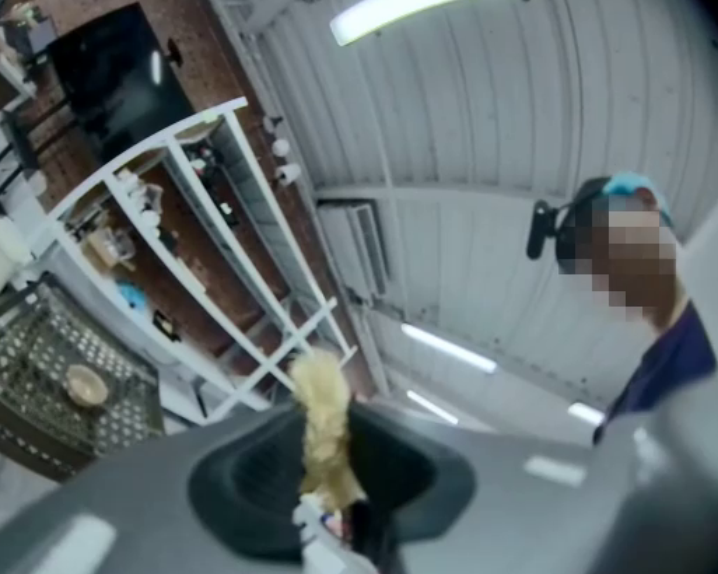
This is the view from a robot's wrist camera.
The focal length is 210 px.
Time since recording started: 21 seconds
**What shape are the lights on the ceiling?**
The ceiling lights are long, narrow strips.

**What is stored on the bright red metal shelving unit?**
The shelving unit is white, not red, and it holds various small items.

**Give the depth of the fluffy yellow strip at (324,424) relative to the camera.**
roughly 0.09 m

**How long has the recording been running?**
The recording has been running for 21 seconds.

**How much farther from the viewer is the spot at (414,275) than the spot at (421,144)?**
roughly 0.95 m

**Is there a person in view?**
Yes, on the right.

